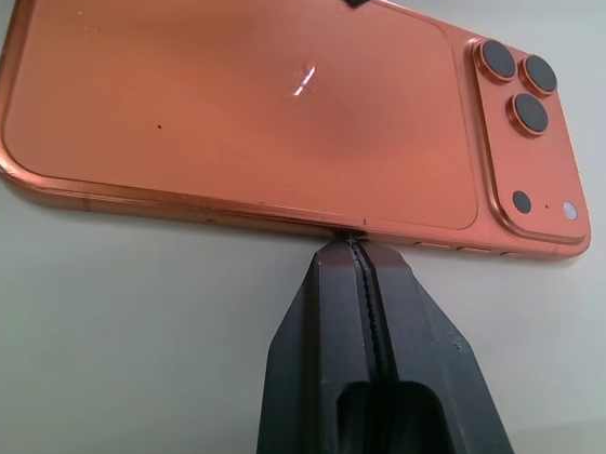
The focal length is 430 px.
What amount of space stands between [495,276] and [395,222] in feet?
0.141

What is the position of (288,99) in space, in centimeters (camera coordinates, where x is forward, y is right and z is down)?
(9.9, -0.3, -3.0)

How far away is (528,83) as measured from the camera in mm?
134

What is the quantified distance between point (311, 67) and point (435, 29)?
5.3 cm

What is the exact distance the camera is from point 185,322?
8.9 cm

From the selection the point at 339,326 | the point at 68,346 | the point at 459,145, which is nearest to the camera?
the point at 339,326

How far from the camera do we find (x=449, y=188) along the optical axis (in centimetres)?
10.9

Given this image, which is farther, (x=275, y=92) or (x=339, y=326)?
(x=275, y=92)

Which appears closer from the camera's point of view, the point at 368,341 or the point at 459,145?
the point at 368,341

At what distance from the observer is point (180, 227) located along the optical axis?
0.303 feet

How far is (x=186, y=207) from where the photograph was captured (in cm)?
8.4

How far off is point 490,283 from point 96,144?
0.104m

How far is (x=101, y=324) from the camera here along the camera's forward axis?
86 millimetres

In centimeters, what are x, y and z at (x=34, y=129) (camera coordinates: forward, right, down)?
(7.8, -4.9, -1.8)

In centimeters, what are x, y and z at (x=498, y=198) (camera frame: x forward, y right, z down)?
(11.6, 5.4, -0.8)

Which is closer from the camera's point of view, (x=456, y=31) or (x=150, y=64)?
(x=150, y=64)

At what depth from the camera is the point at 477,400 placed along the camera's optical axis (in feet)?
0.185

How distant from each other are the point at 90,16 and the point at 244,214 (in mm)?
53

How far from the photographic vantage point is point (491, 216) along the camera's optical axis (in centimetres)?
11.6

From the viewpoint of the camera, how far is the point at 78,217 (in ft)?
0.294

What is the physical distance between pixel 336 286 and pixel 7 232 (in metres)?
0.066

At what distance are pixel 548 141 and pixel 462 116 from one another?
0.111ft

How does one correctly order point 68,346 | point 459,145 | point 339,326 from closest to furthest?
point 339,326, point 68,346, point 459,145
